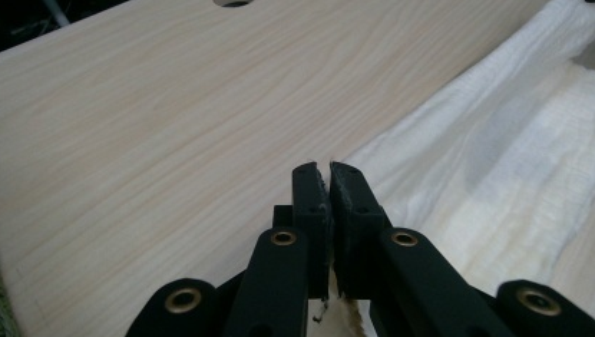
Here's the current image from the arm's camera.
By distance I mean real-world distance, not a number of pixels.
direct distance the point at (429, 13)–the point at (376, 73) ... 12 centimeters
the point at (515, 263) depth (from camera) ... 17 centimeters
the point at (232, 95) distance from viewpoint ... 26 centimeters
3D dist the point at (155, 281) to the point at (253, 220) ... 6 centimeters
